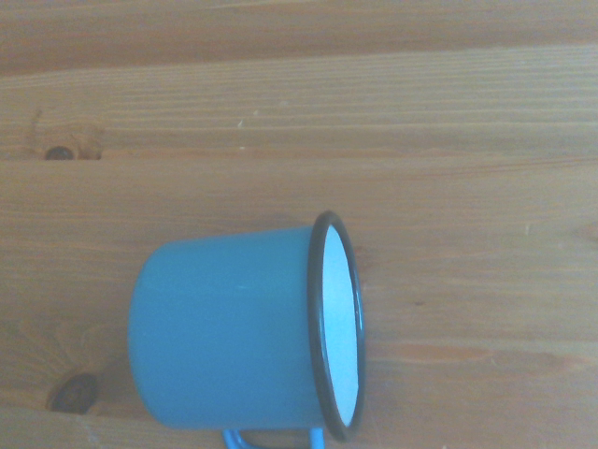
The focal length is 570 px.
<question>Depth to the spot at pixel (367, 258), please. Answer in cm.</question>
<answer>28.1 centimetres</answer>
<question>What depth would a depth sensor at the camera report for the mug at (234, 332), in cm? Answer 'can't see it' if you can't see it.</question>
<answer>20.6 centimetres</answer>
